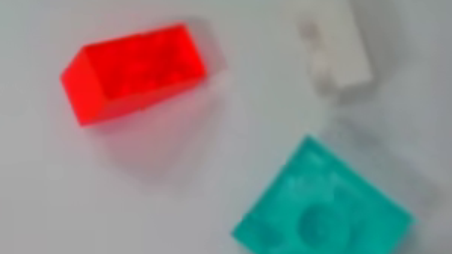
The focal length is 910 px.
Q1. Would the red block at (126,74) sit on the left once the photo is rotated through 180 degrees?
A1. no

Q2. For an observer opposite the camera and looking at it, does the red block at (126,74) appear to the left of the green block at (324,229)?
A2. no

